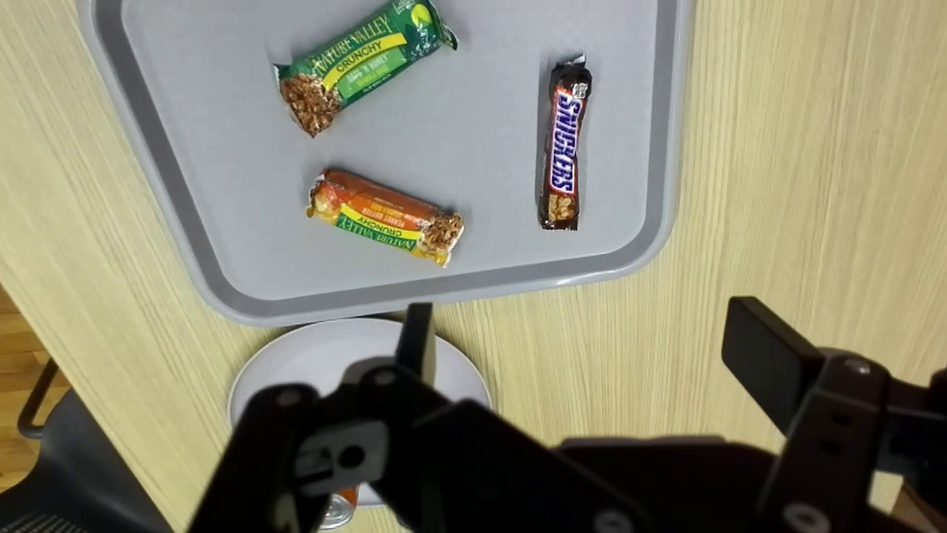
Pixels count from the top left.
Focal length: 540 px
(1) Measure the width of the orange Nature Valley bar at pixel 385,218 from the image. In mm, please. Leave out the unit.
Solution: 43
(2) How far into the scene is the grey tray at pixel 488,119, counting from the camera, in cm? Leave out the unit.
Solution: 42.6
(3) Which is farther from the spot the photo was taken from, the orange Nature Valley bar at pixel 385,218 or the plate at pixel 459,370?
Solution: plate
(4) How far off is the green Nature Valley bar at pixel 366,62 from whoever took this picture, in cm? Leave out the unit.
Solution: 37.3
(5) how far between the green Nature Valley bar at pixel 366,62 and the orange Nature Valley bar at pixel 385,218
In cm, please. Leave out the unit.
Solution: 11.6
